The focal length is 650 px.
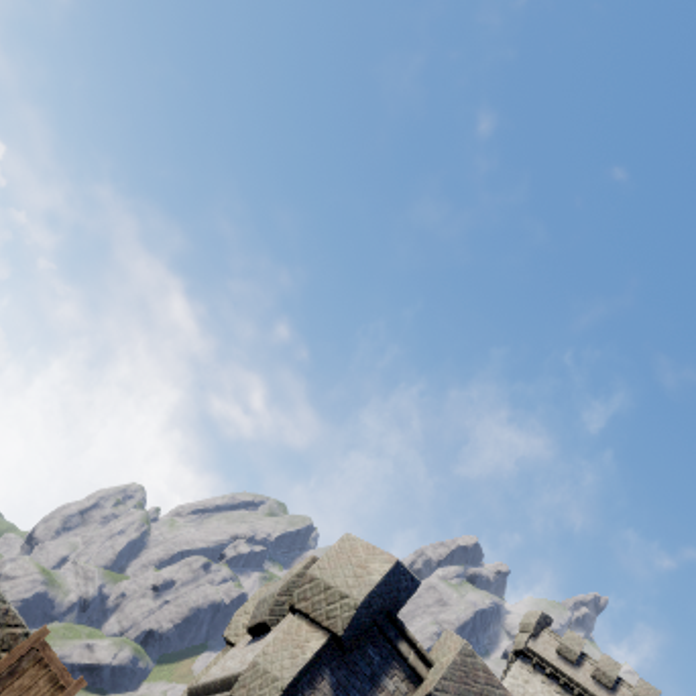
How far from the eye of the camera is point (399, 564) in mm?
12634

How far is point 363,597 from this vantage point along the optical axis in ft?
39.2

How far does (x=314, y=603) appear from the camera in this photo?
12.2 metres

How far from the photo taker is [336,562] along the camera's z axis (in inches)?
503

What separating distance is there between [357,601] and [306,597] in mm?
1062

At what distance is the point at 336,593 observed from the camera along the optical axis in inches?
480

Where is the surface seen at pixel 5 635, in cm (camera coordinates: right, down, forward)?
(-516, 433, 1009)

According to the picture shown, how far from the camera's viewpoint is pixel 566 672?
43271 millimetres

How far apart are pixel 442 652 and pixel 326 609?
100 inches

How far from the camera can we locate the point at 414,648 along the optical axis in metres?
12.5

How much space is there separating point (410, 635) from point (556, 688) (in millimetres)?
36680

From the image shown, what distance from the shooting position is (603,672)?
42881mm

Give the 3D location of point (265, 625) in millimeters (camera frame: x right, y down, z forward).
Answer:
(-1698, 5782, 13875)

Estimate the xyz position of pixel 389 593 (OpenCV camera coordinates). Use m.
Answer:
(0.82, 4.64, 12.55)

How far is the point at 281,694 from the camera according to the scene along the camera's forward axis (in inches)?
436
